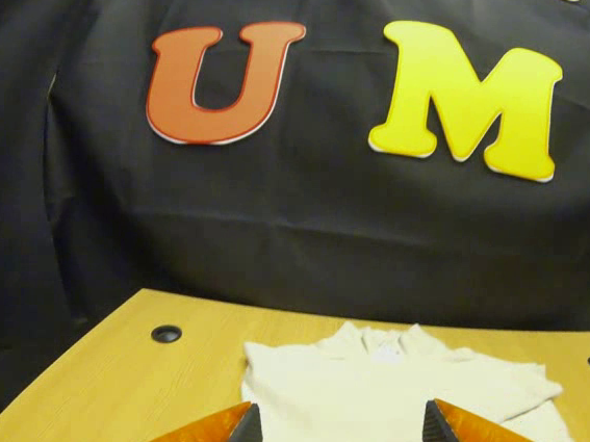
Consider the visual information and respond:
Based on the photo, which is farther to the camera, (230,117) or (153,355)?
(230,117)

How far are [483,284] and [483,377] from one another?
0.690 ft

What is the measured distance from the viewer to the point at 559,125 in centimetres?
43.5

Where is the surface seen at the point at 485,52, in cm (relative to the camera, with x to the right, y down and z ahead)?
(30.3, -35.2, 44.1)

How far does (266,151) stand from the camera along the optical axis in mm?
560

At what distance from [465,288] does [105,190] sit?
0.75 meters

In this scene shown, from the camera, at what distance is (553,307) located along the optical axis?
517 mm

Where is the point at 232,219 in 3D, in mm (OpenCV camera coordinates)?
(-113, -4, 597)

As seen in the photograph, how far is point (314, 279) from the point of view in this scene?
0.59 metres

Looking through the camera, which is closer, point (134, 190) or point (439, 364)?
point (439, 364)

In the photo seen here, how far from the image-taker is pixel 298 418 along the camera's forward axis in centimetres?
30.8

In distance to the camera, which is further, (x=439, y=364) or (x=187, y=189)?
(x=187, y=189)

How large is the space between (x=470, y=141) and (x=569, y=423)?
1.716 feet

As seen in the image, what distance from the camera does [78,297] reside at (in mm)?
684

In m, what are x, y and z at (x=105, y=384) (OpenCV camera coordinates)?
(-0.274, 0.234, 0.354)

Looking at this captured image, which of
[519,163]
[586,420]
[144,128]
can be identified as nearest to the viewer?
[586,420]

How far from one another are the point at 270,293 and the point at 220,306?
0.338ft

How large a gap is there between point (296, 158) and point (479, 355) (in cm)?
48.6

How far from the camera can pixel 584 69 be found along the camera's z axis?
1.303ft

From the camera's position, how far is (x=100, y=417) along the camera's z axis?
0.29 m

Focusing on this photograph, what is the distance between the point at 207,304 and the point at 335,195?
0.34m

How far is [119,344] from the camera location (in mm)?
453

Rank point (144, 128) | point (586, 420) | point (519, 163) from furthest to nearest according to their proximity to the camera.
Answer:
point (144, 128)
point (519, 163)
point (586, 420)
